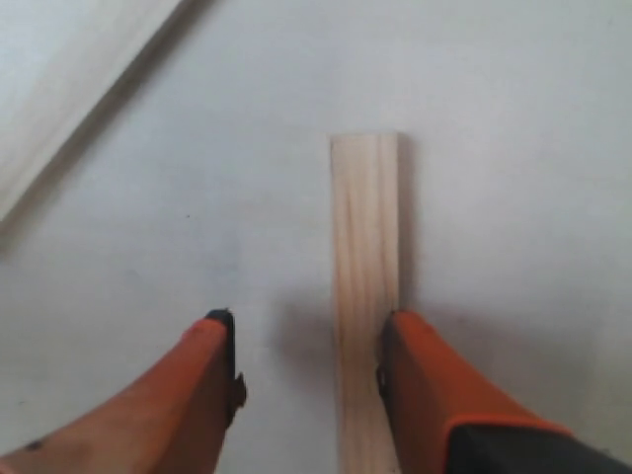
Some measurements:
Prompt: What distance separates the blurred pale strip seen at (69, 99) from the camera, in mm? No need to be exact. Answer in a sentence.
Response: The blurred pale strip seen at (69, 99) sits 132 mm from the camera.

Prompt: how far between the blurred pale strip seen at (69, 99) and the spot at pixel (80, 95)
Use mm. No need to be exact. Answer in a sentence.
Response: Going straight from the blurred pale strip seen at (69, 99) to the spot at pixel (80, 95) covers 3 mm.

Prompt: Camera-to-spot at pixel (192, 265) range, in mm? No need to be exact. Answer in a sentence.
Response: Looking through the camera, the spot at pixel (192, 265) is about 139 mm away.

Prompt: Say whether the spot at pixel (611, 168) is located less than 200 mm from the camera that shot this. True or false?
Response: true

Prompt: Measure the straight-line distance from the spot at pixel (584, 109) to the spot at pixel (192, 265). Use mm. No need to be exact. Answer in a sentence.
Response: The estimated distance from the spot at pixel (192, 265) to the spot at pixel (584, 109) is 110 mm.

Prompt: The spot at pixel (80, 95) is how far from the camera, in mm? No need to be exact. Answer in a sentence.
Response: In this image, the depth of the spot at pixel (80, 95) is roughly 132 mm.

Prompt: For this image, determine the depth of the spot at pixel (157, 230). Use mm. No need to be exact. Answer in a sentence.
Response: Measured from the camera, the spot at pixel (157, 230) is 139 mm away.

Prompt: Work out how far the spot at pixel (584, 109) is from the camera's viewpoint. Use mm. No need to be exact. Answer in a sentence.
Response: From the viewpoint of this photo, the spot at pixel (584, 109) is 121 mm away.

